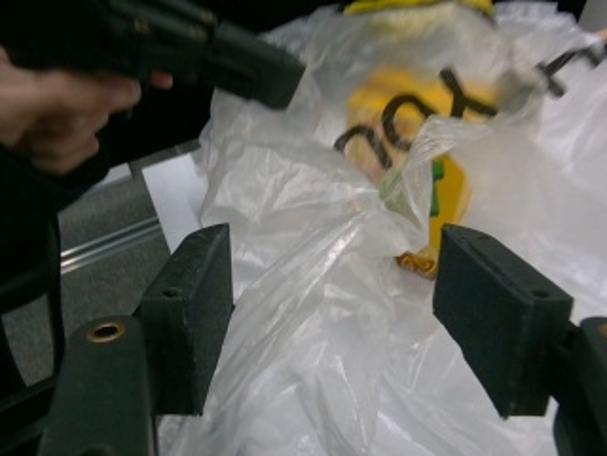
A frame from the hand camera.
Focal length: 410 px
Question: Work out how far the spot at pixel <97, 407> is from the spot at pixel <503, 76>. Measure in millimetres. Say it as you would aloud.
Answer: two hundred seven millimetres

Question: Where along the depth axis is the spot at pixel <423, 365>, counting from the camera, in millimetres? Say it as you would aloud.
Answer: two hundred eleven millimetres

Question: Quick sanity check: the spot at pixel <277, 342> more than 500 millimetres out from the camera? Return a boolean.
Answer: false

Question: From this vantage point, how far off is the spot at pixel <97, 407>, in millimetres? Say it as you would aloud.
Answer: fifty-two millimetres

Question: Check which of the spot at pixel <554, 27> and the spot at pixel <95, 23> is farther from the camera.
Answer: the spot at pixel <554, 27>

